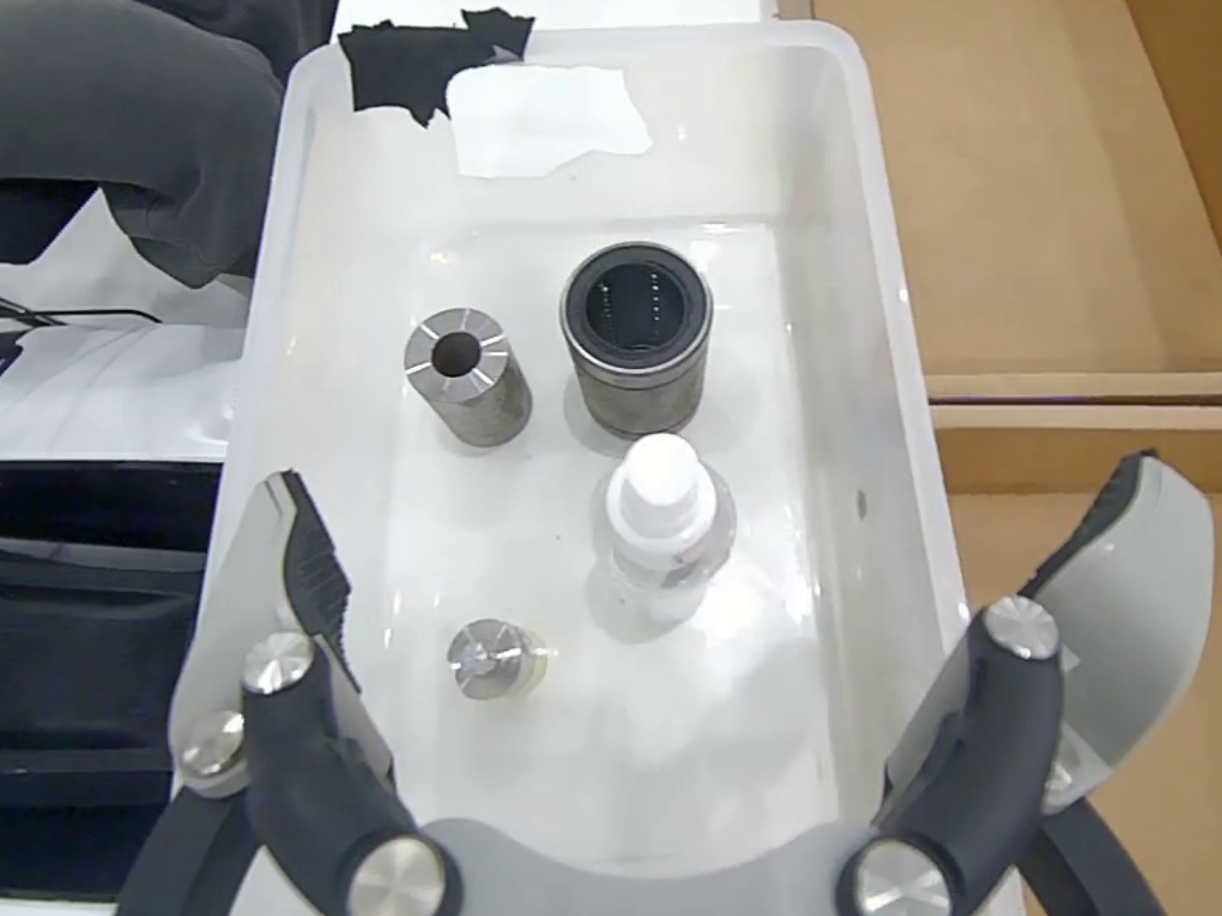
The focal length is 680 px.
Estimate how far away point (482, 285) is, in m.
0.309
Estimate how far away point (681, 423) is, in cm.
28.1
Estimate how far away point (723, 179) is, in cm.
29.5
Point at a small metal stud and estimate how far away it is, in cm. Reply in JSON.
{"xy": [491, 653], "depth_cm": 21.2}
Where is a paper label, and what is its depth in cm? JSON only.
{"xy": [550, 126], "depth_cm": 26.1}
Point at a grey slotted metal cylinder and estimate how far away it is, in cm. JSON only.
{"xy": [468, 378], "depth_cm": 23.9}
